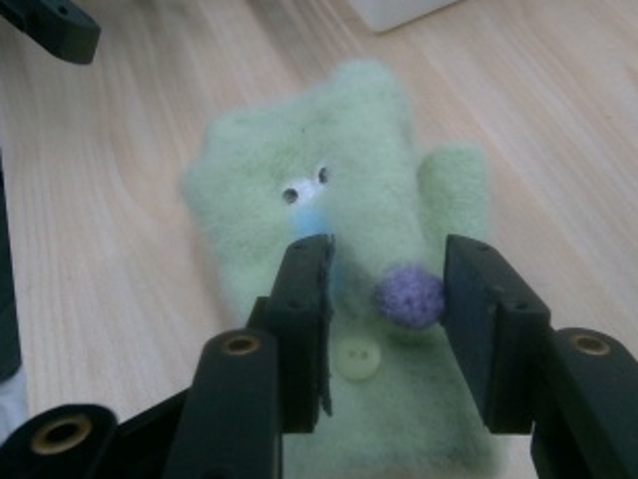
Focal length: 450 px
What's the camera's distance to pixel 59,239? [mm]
about 183 mm
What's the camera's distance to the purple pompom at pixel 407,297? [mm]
about 98 mm
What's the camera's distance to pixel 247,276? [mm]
about 122 mm
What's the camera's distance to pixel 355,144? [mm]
about 116 mm
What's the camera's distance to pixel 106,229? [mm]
about 182 mm
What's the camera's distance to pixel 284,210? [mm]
about 123 mm
